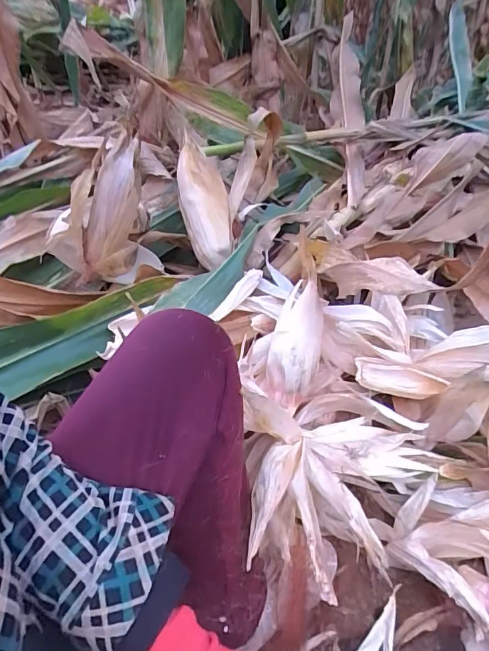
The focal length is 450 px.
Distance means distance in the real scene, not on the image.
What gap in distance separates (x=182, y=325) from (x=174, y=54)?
1243 mm

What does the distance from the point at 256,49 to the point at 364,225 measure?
1099 millimetres

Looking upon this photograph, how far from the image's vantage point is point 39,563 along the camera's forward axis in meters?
0.328

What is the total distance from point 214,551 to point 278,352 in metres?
0.285

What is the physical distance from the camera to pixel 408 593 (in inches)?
26.78

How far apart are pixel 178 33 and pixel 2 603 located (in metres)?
1.477

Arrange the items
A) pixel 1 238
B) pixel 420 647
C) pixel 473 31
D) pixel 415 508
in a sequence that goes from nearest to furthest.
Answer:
pixel 420 647 < pixel 415 508 < pixel 1 238 < pixel 473 31

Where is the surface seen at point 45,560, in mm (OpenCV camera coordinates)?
(-144, 170, 328)

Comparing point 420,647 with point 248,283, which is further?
point 248,283

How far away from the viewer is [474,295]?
89.1cm

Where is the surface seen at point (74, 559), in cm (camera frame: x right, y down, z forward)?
(-12.3, 17.0, 32.9)

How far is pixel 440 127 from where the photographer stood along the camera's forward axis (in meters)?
1.249

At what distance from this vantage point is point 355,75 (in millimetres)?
1411

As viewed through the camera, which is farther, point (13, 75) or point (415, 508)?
point (13, 75)

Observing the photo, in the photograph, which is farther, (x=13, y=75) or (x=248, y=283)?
(x=13, y=75)

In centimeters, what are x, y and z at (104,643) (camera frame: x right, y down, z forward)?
(-9.6, 21.9, 31.2)

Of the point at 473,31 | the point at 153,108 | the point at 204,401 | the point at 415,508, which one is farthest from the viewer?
the point at 473,31

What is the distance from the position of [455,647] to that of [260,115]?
0.972 m

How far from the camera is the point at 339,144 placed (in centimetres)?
120.7

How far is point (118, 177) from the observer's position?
669 mm

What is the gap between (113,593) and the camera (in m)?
0.320

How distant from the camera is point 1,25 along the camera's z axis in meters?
1.027

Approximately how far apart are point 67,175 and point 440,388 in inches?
37.76
